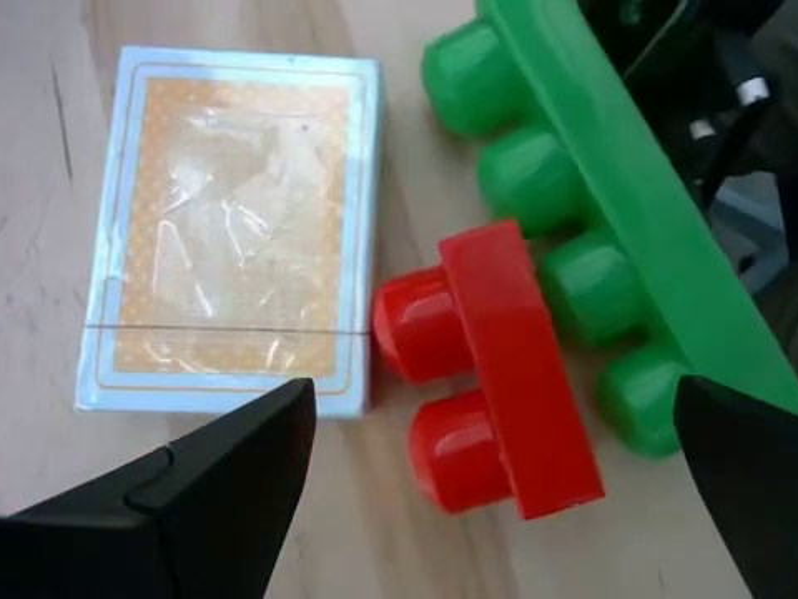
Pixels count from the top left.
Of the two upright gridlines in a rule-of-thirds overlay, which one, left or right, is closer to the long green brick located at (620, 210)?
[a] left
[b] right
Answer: b
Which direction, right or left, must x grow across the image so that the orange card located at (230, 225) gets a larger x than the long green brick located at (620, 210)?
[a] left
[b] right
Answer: a
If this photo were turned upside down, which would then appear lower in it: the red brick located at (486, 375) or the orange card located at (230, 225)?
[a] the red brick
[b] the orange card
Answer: b
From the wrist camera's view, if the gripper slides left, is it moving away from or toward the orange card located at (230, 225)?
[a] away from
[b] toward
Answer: b
